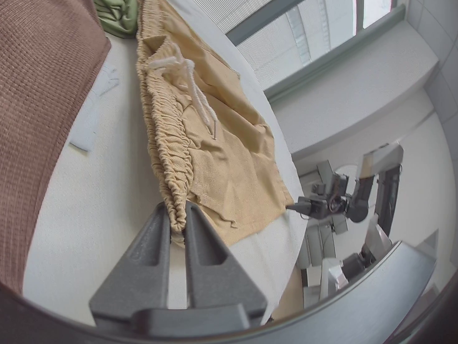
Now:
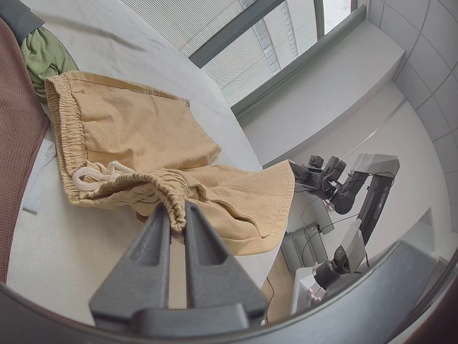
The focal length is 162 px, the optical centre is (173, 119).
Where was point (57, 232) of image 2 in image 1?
[119, 186]
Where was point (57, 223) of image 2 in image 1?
[119, 171]
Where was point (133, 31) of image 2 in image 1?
out of view
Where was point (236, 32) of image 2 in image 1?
[271, 16]
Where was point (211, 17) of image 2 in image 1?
out of view
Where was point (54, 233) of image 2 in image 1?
[113, 187]
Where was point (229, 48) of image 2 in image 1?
[262, 32]
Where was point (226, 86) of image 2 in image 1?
[255, 71]
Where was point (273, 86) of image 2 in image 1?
[302, 77]
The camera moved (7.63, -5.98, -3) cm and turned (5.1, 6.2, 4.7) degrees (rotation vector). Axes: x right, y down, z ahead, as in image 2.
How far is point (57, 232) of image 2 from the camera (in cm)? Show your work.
Match in image 1: (119, 186)
Lens distortion: too large to triangulate
Depth: about 12.1 cm
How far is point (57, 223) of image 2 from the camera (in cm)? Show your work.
Match in image 1: (119, 171)
Lens distortion: too large to triangulate
Depth: about 12.8 cm
